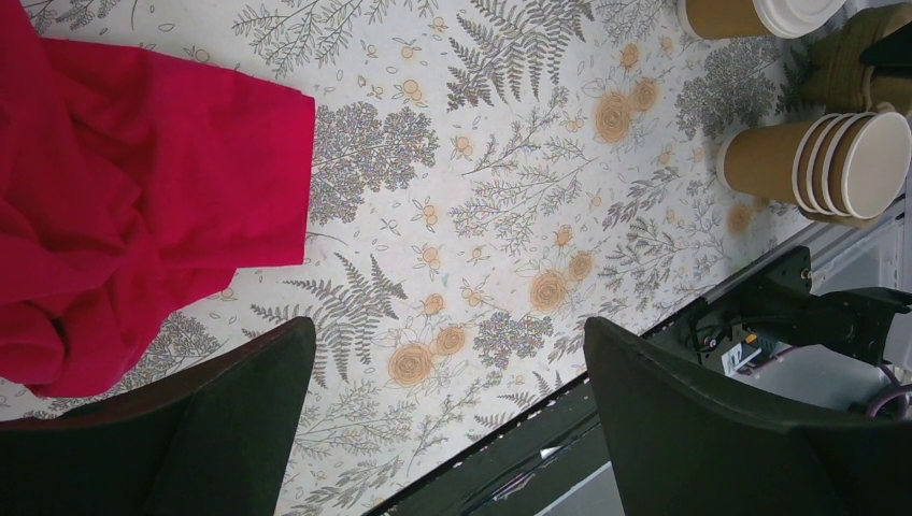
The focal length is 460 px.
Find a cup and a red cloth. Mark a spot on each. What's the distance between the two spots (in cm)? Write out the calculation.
Cup: at (872, 156), depth ≈ 37.9 cm
Red cloth: at (156, 145), depth ≈ 27.5 cm
Offset across the image ≈ 52.6 cm
Depth offset = 37.9 − 27.5 = 10.4 cm
Total distance = √(offset across the image² + depth offset²) = √(52.6² + 10.4²) = 53.6 cm
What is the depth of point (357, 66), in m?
0.331
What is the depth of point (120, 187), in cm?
27.3
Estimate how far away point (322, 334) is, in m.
0.367
